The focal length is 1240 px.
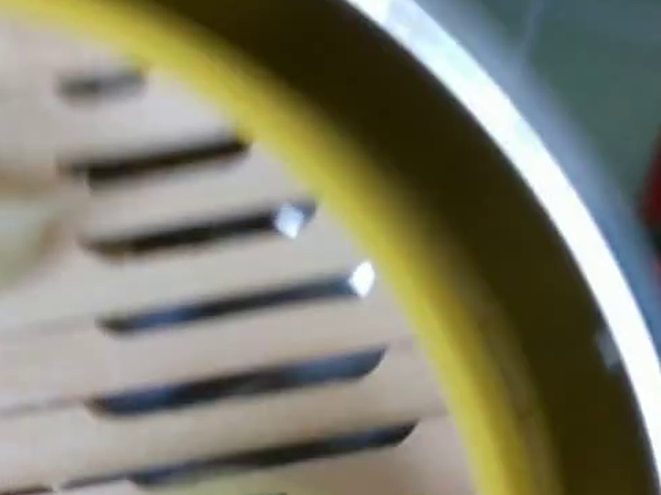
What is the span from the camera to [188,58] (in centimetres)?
15.6

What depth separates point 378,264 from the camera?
0.491ft

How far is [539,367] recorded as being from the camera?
0.529 ft

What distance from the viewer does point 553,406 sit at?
16.1cm

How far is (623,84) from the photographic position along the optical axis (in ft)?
0.791

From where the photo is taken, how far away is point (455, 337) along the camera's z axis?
0.148 meters

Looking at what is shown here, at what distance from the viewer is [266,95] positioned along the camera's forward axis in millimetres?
154

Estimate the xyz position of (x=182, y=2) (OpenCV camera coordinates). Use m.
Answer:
(-0.019, -0.032, 0.168)

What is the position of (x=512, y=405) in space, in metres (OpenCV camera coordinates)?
(0.022, 0.020, 0.154)

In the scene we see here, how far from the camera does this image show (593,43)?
244 mm

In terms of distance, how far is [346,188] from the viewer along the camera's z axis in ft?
0.495
